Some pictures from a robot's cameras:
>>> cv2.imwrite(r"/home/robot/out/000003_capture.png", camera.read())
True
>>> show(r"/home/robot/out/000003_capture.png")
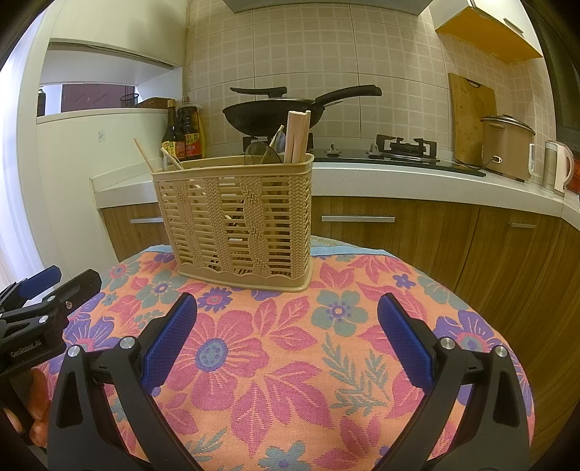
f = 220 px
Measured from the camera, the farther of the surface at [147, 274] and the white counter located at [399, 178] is the white counter located at [399, 178].
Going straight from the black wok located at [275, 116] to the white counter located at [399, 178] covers 354 millimetres.
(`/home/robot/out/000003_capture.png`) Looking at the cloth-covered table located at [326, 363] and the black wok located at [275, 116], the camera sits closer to the cloth-covered table.
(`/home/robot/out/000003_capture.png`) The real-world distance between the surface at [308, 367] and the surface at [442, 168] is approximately 504 millimetres.
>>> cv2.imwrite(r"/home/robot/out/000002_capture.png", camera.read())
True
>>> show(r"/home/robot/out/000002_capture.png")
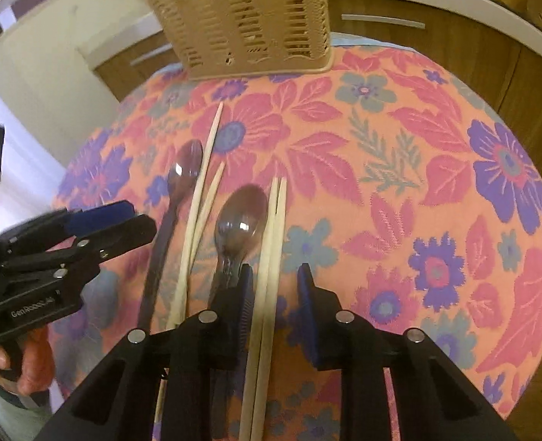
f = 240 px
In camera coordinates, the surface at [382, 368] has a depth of 52 millimetres.
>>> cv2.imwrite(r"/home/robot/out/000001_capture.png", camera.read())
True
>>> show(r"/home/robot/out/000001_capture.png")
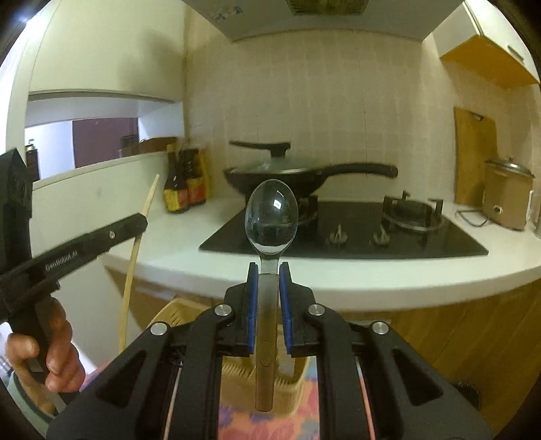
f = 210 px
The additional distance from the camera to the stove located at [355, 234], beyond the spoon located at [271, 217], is 344 millimetres.
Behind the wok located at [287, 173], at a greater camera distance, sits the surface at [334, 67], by 197 millimetres.
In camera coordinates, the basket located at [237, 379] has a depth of 154 millimetres.
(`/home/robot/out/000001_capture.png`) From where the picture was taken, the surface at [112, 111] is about 634 millimetres away.
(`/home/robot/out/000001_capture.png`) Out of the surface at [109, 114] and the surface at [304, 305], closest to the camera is the surface at [304, 305].
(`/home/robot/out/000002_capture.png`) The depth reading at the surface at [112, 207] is 149 millimetres.
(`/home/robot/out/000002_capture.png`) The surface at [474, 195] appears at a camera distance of 119 millimetres.
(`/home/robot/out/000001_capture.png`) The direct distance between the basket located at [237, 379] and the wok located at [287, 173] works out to 399 millimetres.
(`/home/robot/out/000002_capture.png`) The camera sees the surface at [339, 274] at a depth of 123 millimetres.
